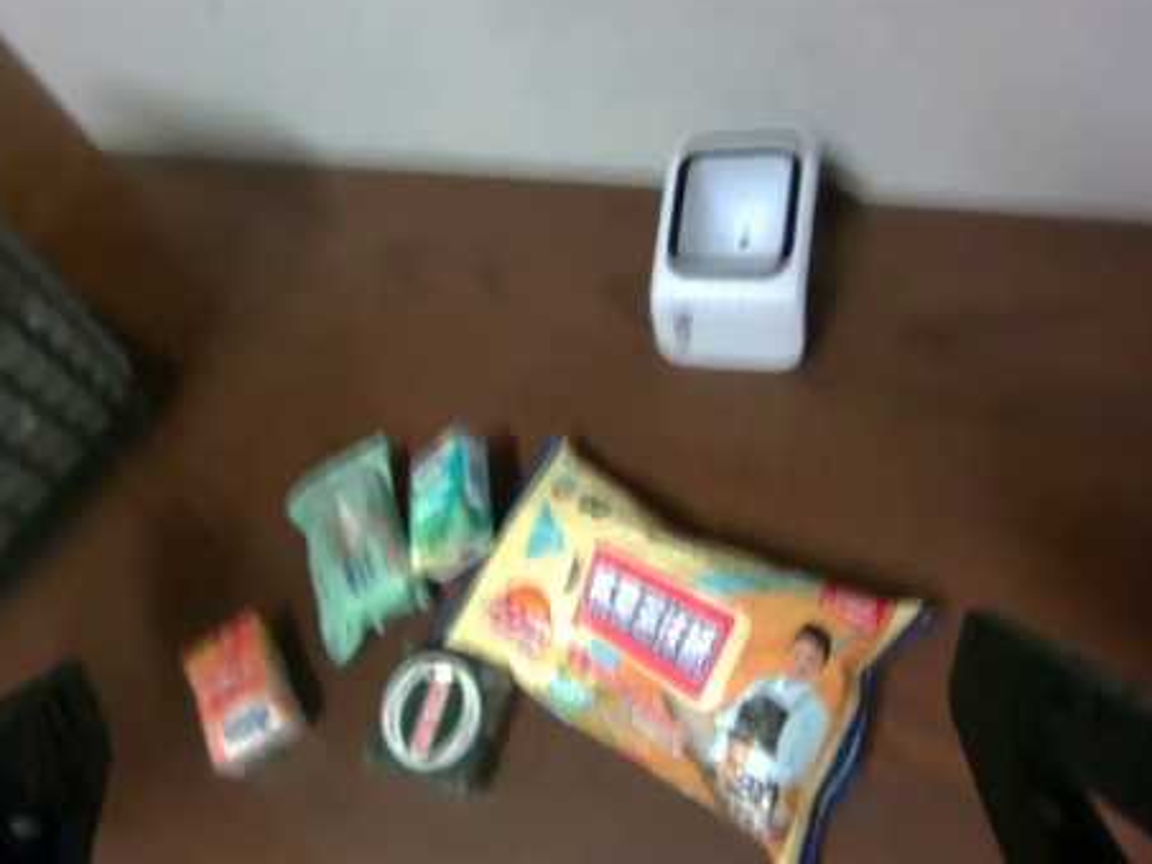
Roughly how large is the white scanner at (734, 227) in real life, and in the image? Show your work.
Actual size ~ 14.4 cm
Endpoints: (723, 368), (743, 130)
Size in the image = sqrt((743 - 723)**2 + (368 - 130)**2) = 239 px
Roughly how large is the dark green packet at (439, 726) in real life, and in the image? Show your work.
Actual size ~ 6.3 cm
Endpoints: (422, 777), (463, 656)
Size in the image = sqrt((463 - 422)**2 + (777 - 656)**2) = 128 px
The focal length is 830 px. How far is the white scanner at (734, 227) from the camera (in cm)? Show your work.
Depth = focal length * actual size / size in the image = 830 * 14.4 / 239 = 50.0 cm
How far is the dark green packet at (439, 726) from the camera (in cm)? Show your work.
Depth = focal length * actual size / size in the image = 830 * 6.3 / 128 = 40.9 cm
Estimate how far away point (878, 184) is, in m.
0.54
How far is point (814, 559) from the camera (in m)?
0.44
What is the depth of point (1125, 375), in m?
0.43
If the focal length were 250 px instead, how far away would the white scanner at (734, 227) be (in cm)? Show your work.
Depth = focal length * actual size / size in the image = 250 * 14.4 / 239 = 15.1 cm
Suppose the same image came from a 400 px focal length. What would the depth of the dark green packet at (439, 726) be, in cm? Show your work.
Depth = focal length * actual size / size in the image = 400 * 6.3 / 128 = 19.7 cm
